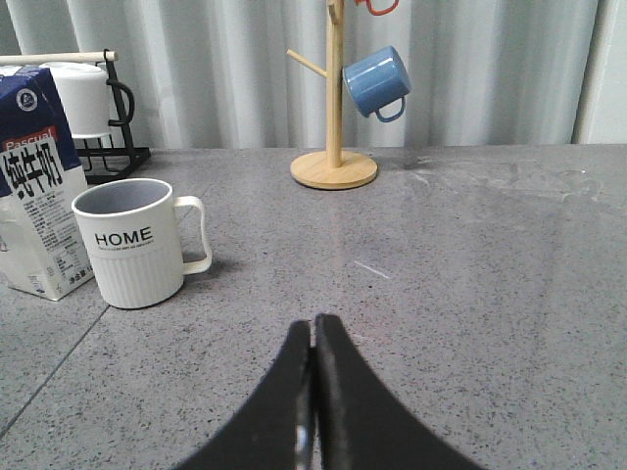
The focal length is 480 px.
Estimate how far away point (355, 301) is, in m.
0.43
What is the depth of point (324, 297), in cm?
43.6
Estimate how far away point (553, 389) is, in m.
0.33
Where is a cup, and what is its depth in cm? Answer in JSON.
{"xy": [130, 246], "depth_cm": 40.3}
